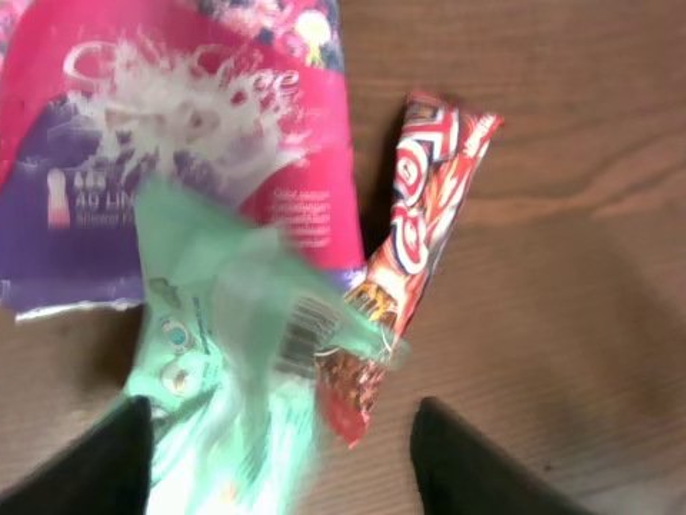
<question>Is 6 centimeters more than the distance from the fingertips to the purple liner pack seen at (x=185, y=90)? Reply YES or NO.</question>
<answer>NO</answer>
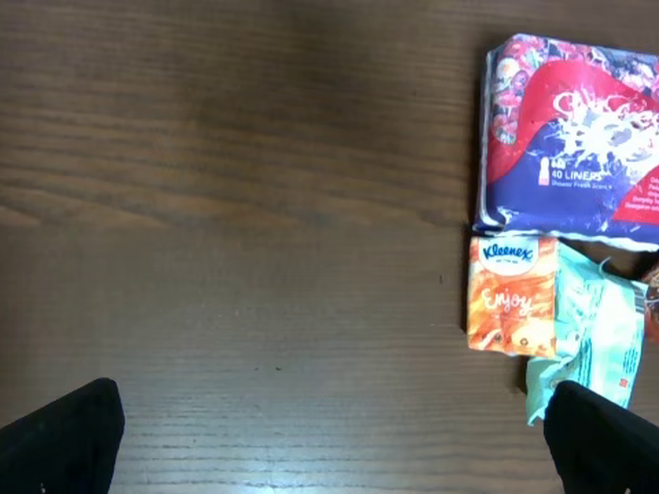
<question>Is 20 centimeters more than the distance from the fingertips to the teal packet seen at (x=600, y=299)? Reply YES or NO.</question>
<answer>NO</answer>
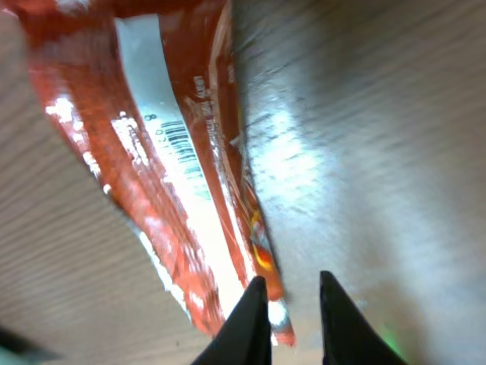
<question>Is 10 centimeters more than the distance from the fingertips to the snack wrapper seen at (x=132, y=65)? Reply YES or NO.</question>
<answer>YES</answer>
